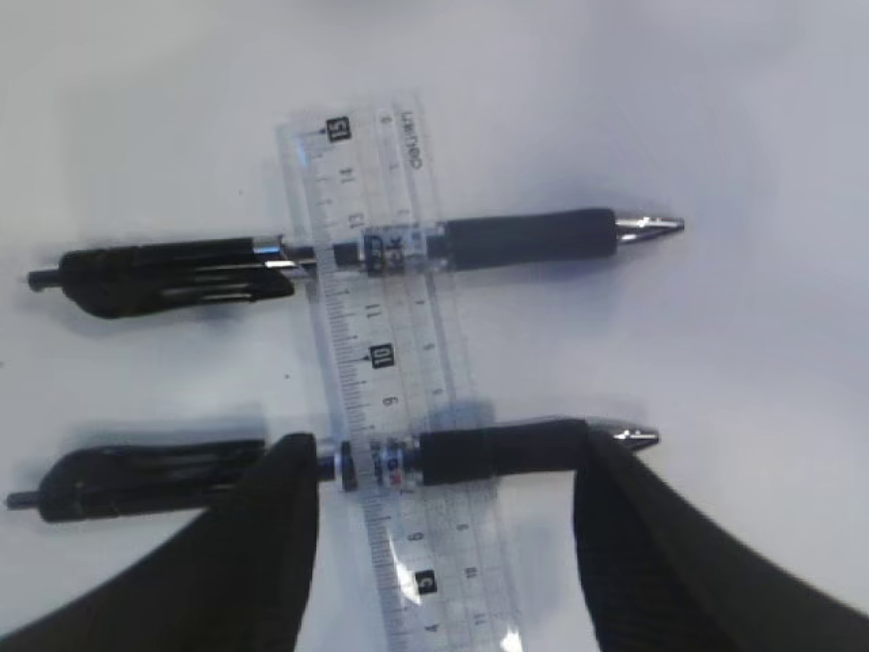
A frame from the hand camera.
Follow the gripper's pointing line: does it get within 3 cm of the pen at (122, 281)?
Answer: no
You're trying to reach the ruler at (357, 163). Move left or right?
Answer: left
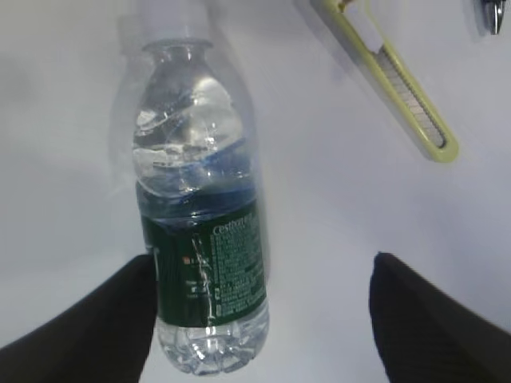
You're trying to reach the bottle at (194, 161). Move left or right?
Answer: left
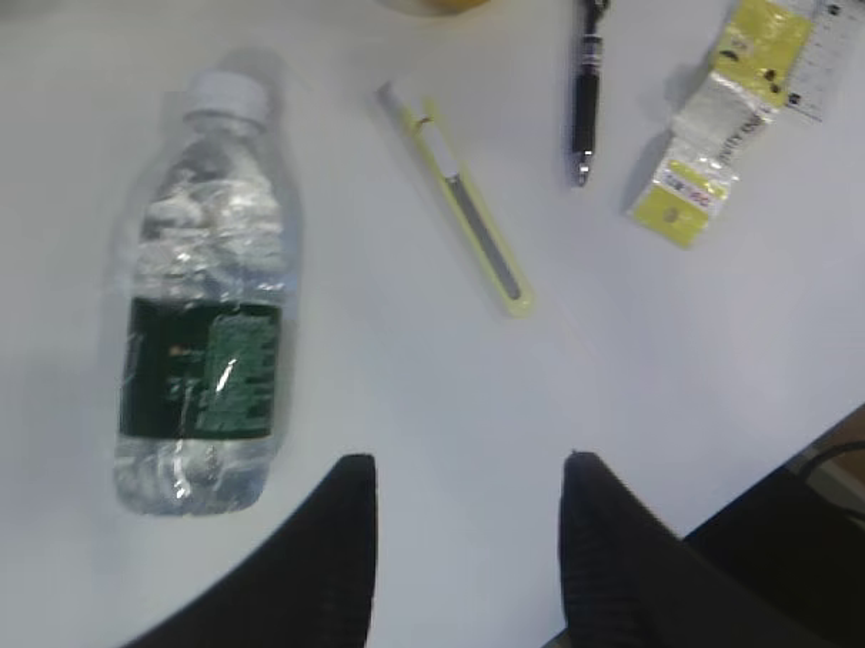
You're trying to reach the bottle at (210, 271). Move left or right?
Answer: left
